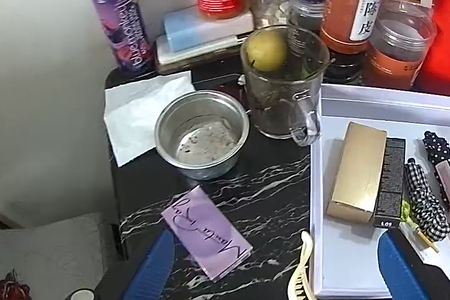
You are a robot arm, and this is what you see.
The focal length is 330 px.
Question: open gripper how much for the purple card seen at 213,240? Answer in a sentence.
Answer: A gripper closing on the purple card seen at 213,240 needs an opening of about 50 millimetres.

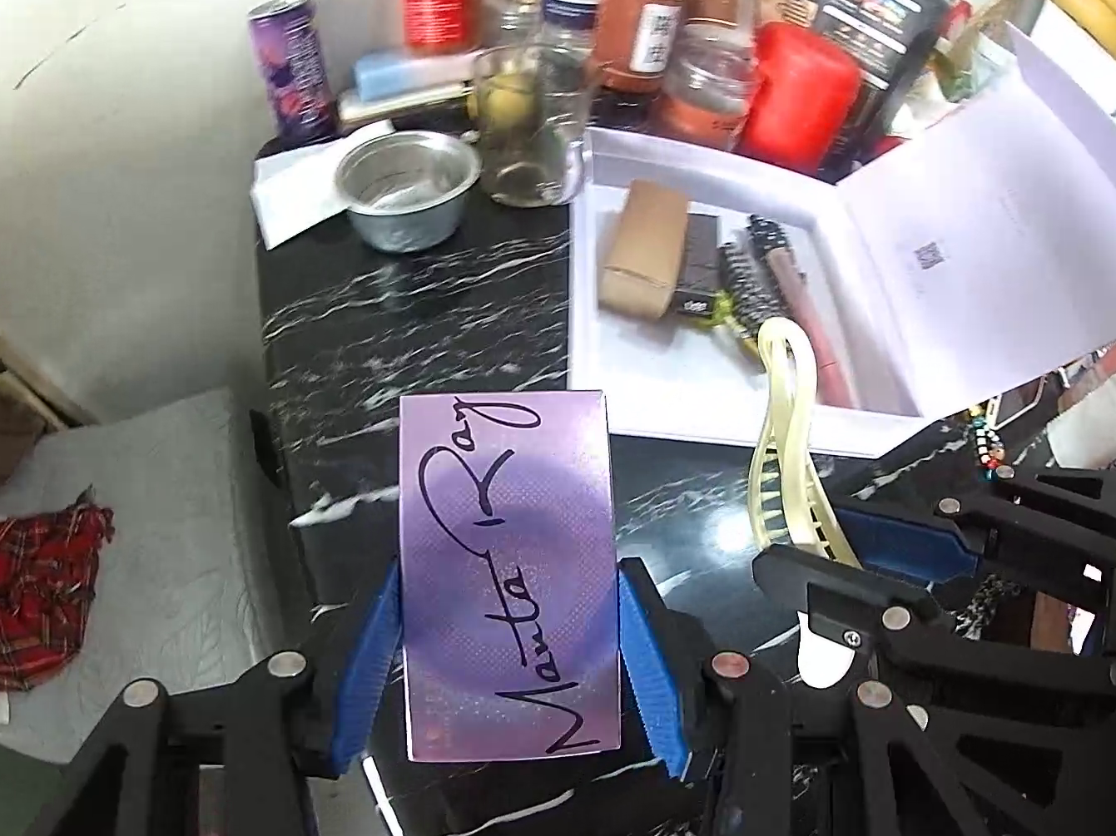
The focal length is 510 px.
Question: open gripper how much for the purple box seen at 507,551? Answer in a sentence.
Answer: A gripper closing on the purple box seen at 507,551 needs an opening of about 48 millimetres.

